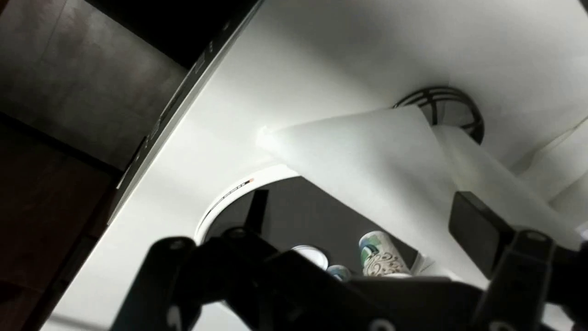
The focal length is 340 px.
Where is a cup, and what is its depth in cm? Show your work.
Position in the image: (382, 262)
Edges: (360, 257), (398, 252)
Span in the image = √((398 − 360)² + (257 − 252)²) = 38 px
Real span ≈ 6.5 cm
Distance = focal length × real span ÷ span in the image = 340 × 6.5 ÷ 38 = 58.2 cm
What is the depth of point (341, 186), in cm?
41.3
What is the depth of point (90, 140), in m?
1.519
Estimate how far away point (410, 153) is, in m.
0.368
